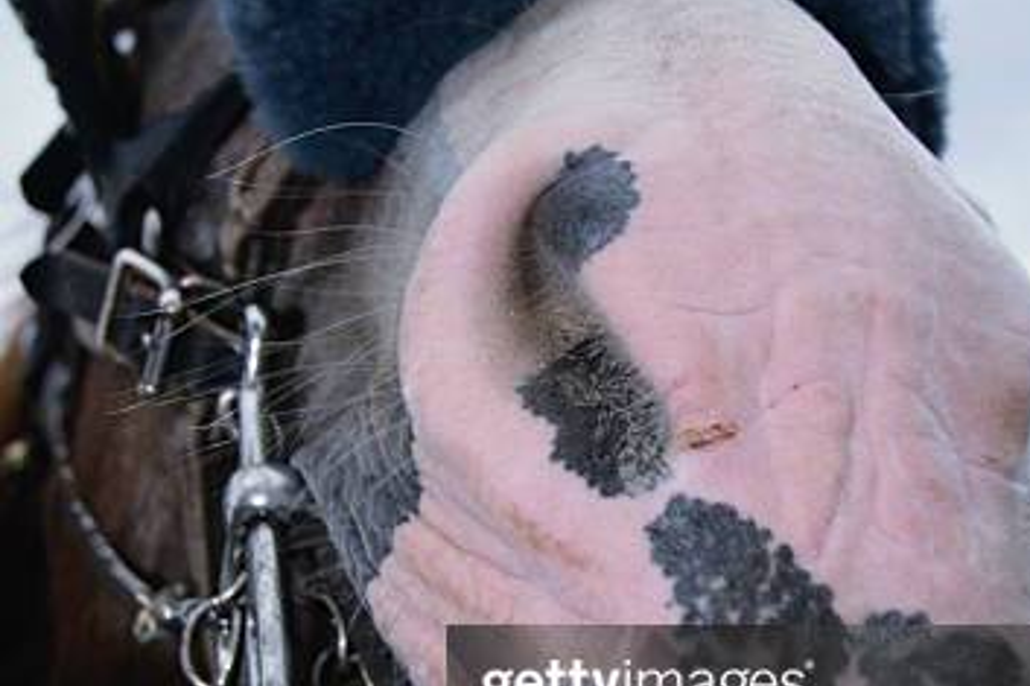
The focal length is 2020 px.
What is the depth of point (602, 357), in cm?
45.3
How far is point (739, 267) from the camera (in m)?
0.440
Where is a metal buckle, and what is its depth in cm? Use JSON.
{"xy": [156, 322], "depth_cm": 63.5}
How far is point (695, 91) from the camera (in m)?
0.472
